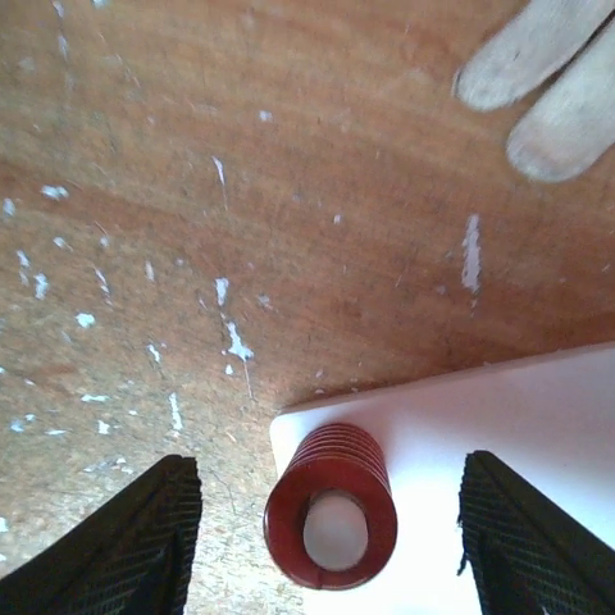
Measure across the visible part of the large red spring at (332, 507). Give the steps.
Physical size ≈ 2.8 cm
Endpoints: (264, 522), (389, 495)
Size in the image = √((389 − 264)² + (522 − 495)²) = 128 px
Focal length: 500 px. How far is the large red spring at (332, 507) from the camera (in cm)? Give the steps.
Depth = focal length × physical size ÷ size in the image = 500 × 2.8 ÷ 128 = 10.9 cm
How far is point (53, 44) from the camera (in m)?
0.187
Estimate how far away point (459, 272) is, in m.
0.177
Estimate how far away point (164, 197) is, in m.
0.182
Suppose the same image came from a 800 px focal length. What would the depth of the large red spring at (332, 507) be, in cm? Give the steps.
Depth = focal length × physical size ÷ size in the image = 800 × 2.8 ÷ 128 = 17.5 cm
